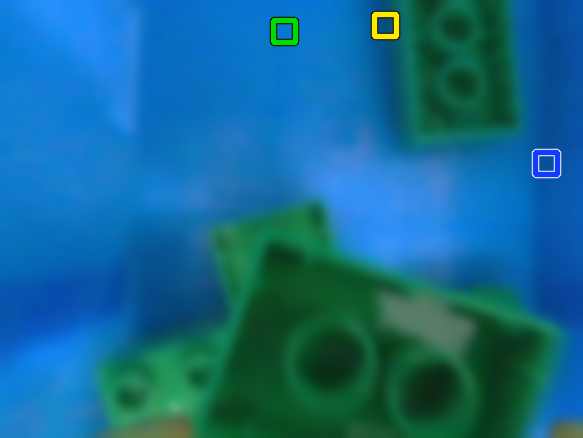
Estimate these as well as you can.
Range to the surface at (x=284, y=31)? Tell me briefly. The camera is 18.0 cm from the surface at (x=284, y=31).
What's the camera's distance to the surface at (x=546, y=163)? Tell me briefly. It's about 17.1 cm away.
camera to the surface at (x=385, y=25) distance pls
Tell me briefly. 18.1 cm.
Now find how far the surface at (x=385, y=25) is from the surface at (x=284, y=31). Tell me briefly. I get 3.2 cm.
